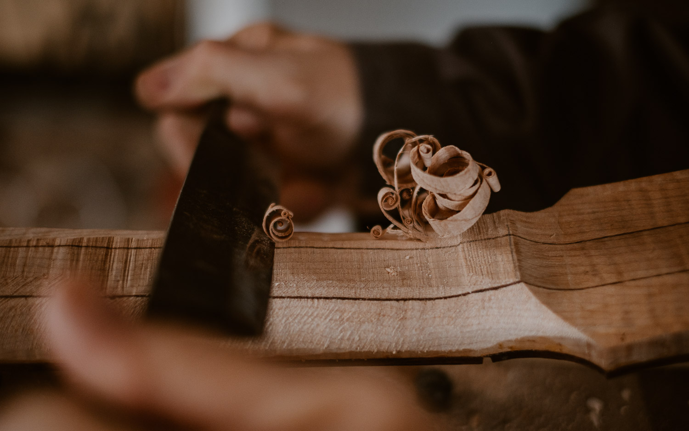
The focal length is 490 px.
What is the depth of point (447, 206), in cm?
18.4
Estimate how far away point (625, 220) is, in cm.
19.7
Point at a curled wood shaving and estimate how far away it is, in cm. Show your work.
Pixel: (430, 187)
Edge pixels: (379, 171), (486, 204)
Size in the image = √((486 - 379)² + (204 - 171)²) = 112 px
Actual size ≈ 4.4 cm
Distance from the camera = focal length · actual size / size in the image = 490 · 4.4 / 112 = 19.2 cm
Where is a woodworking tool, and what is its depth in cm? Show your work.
Pixel: (220, 238)
Edge pixels: (209, 325), (226, 103)
Size in the image = √((226 - 209)² + (325 - 103)²) = 223 px
Actual size ≈ 8.4 cm
Distance from the camera = focal length · actual size / size in the image = 490 · 8.4 / 223 = 18.5 cm
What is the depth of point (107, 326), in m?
0.156
